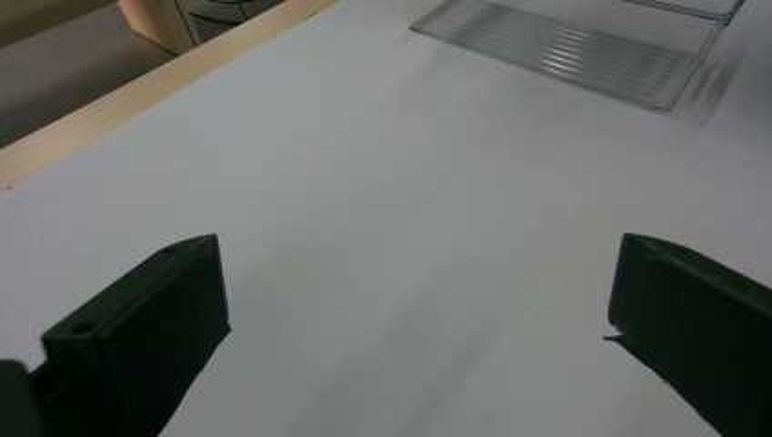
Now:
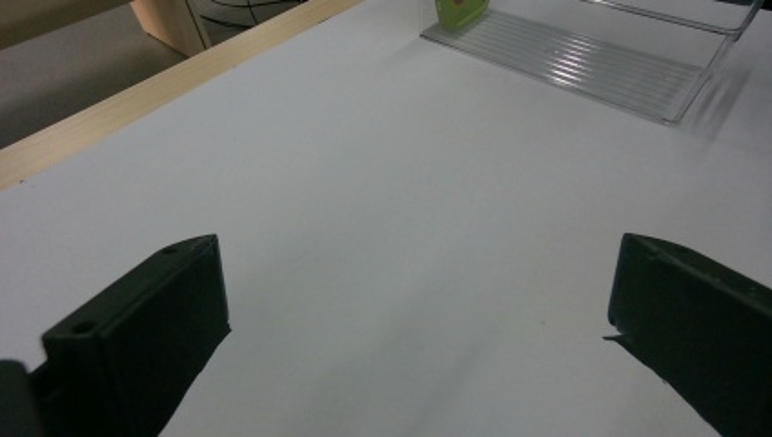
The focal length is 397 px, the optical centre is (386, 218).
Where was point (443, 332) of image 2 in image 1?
[439, 327]
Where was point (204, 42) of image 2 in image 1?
[194, 40]
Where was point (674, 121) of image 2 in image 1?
[666, 108]
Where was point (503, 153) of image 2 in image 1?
[496, 146]
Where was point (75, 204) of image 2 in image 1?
[67, 209]
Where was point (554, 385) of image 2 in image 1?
[550, 376]
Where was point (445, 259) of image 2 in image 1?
[439, 254]
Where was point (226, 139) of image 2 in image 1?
[218, 139]
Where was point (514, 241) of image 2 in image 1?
[508, 234]
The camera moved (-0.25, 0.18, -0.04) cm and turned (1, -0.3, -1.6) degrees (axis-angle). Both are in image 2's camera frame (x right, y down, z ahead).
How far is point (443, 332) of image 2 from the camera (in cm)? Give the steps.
Same point in image 1: (439, 327)
Lens distortion: small
Without the rotation = (439, 327) rotated by (-1, 0.3, 1.6) degrees = (438, 336)
Shift in x = 438 - 443 = -5 px, too small to triangulate
Depth by eye ≈ 21.4 cm
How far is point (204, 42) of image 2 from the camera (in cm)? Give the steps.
Same point in image 1: (194, 40)
Lens distortion: small
Without the rotation = (194, 40) rotated by (-1, 0.3, 1.6) degrees = (203, 43)
Shift in x = 203 - 204 = -1 px, too small to triangulate
Depth by eye ≈ 153.0 cm
